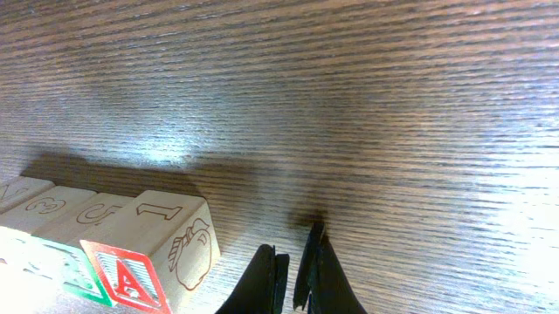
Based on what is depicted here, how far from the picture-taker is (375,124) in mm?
72

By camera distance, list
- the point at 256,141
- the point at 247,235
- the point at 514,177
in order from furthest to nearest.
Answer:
the point at 247,235, the point at 256,141, the point at 514,177

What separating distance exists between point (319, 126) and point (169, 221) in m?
0.06

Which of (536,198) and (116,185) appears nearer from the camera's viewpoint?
(536,198)

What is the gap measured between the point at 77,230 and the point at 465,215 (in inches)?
5.09

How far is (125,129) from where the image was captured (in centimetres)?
10.5

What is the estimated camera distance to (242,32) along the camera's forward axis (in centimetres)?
7.4

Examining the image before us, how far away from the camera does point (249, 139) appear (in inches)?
3.45

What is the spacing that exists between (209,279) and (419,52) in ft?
0.40

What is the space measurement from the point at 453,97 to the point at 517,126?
0.01 m

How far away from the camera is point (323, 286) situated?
0.06 m

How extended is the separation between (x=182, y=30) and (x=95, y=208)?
0.08 m

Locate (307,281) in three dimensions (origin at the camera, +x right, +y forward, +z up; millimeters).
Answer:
(9, 85, -38)

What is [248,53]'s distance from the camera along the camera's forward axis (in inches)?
2.97

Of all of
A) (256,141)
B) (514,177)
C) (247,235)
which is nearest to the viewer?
(514,177)

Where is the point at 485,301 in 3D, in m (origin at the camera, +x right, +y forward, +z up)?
(0.062, 0.084, -0.043)

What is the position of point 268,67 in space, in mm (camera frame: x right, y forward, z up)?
(-2, 75, 24)

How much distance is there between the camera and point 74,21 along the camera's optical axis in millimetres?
91

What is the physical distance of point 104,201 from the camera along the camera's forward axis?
4.77 inches

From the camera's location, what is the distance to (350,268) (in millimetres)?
97

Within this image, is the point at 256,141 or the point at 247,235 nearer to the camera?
the point at 256,141
